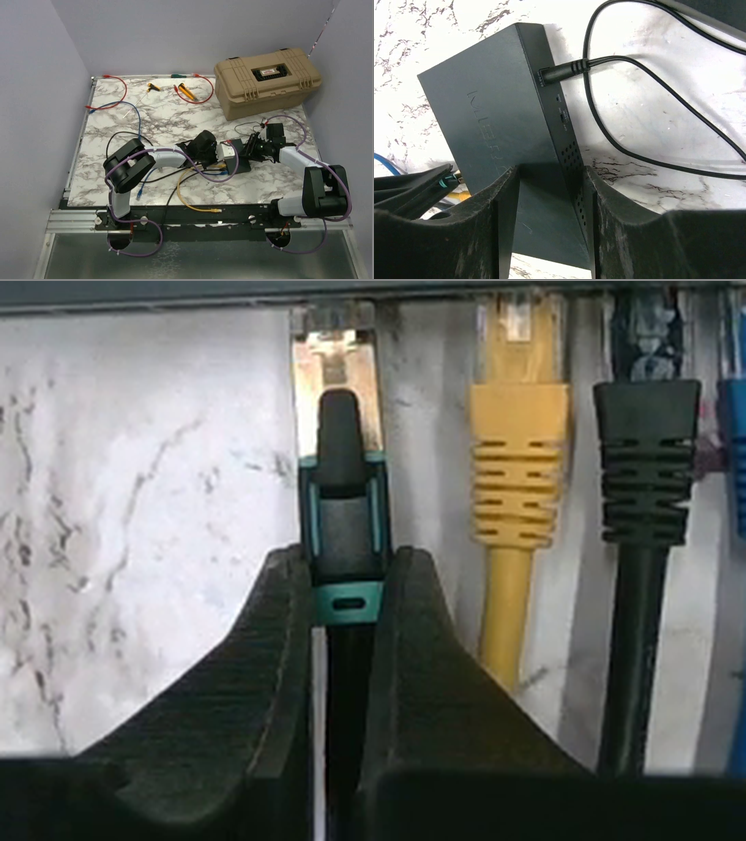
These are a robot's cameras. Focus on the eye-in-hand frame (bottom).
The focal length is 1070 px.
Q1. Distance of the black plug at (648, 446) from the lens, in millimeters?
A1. 139

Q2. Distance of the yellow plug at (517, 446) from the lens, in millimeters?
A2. 142

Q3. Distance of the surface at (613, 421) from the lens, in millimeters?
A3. 140

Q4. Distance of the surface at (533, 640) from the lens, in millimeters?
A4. 158

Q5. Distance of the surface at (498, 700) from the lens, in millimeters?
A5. 94

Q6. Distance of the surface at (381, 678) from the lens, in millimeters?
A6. 100

